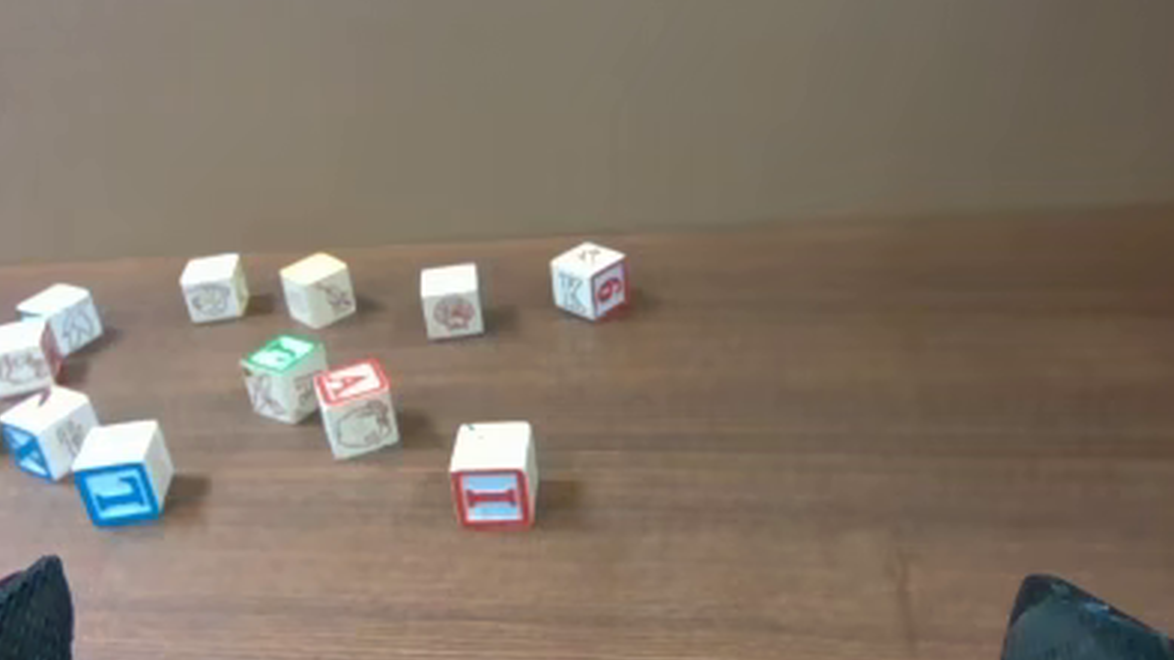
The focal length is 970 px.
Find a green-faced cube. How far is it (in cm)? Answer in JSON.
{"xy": [285, 362], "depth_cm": 46.1}
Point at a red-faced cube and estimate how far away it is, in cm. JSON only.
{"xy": [356, 401], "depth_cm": 43.0}
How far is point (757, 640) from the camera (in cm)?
32.0
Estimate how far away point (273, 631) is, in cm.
34.7
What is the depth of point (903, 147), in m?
0.59
